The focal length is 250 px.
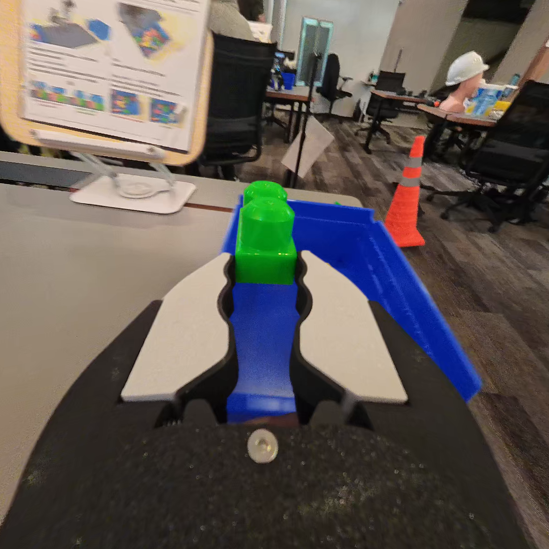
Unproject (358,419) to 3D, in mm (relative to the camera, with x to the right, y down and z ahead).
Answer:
(21, 36, 63)

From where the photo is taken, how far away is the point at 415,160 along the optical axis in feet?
5.203

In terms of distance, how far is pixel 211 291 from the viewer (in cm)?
9.6

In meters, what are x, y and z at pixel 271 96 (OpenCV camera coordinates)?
(-0.032, -1.496, 2.086)

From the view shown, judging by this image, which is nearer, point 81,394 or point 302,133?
point 81,394

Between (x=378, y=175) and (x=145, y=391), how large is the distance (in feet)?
11.802

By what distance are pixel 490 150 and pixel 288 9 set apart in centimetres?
530.6

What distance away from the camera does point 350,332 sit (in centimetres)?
8.1

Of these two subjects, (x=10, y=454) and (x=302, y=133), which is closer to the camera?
(x=10, y=454)

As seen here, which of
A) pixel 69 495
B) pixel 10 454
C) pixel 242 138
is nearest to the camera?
pixel 69 495

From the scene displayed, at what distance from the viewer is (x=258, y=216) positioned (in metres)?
0.117

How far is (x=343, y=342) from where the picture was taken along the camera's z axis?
0.254ft

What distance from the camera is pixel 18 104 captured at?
39.6cm

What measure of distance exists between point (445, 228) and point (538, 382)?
142.4 centimetres

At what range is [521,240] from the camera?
2.243m

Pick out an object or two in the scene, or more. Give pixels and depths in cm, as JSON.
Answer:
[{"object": "green two-stud block", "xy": [266, 243], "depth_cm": 12.1}, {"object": "orange cone", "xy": [407, 202], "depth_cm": 172.4}]

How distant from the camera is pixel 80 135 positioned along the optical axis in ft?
1.343

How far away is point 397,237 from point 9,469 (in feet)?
6.725
